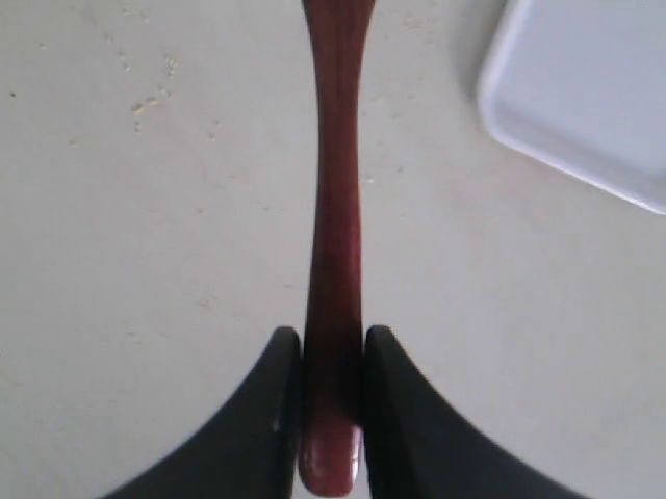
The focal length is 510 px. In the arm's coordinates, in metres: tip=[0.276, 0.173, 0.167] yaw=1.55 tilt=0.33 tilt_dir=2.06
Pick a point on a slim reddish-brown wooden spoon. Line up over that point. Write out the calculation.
Slim reddish-brown wooden spoon: pixel (338, 23)
Where the gripper would land: (328, 363)
Gap right in the image ≈ 0.000 m
Gap up in the image ≈ 0.076 m
Image right, in the arm's axes = (cos(yaw), sin(yaw)) = (cos(1.55), sin(1.55)) = (0.021, 1.000)
Image up, in the arm's axes = (-sin(yaw), cos(yaw)) = (-1.000, 0.021)
Move = gap right * image right + gap up * image up = 0.000 * (0.021, 1.000) + 0.076 * (-1.000, 0.021) = (-0.076, 0.002) m
Goal = tip + move = (0.276, 0.173) + (-0.076, 0.002) = (0.200, 0.175) m
Distance to move = sqrt((-0.076)^2 + 0.002^2) = 0.076 m
Lined up before moving (within 0.02 m)? 0.076 >= 0.02, so no
